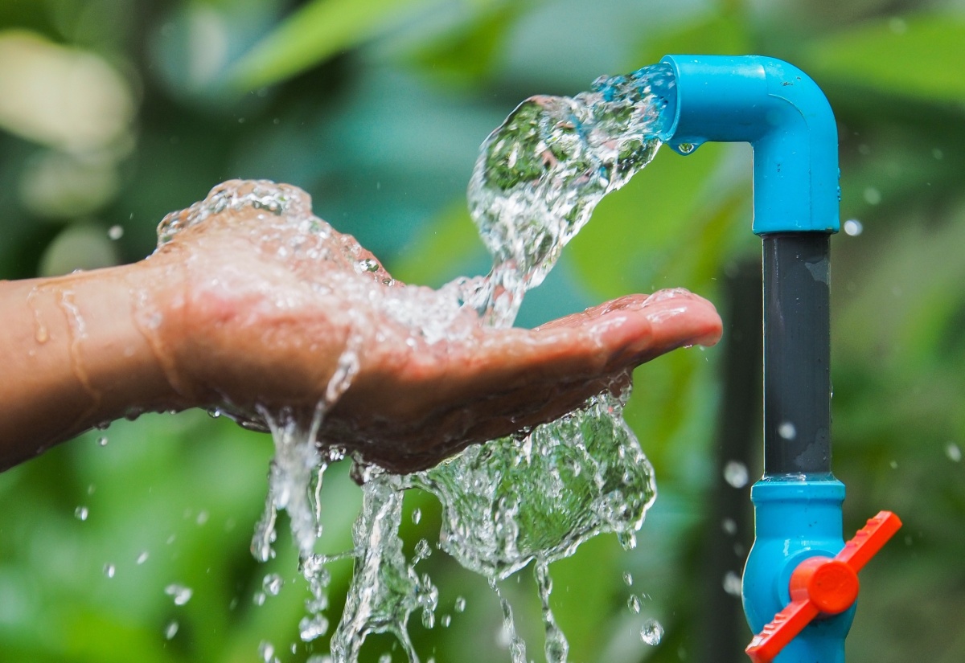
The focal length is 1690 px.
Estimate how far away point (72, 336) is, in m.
0.505
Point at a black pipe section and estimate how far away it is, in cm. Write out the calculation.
Position in the image: (797, 356)
Opposite edges: (797, 232), (797, 473)
Apparent span = 473 − 232 = 241 px
Actual span ≈ 7.6 cm
Distance from the camera = focal length × actual span ÷ apparent span = 1690 × 7.6 ÷ 241 = 53.3 cm
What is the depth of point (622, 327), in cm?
49.0
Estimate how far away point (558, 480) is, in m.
0.594
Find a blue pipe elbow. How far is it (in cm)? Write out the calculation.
Position in the image: (768, 130)
Opposite edges: (691, 55), (838, 228)
Apparent span = √((838 − 691)² + (228 − 55)²) = 227 px
Actual span ≈ 7.2 cm
Distance from the camera = focal length × actual span ÷ apparent span = 1690 × 7.2 ÷ 227 = 53.6 cm
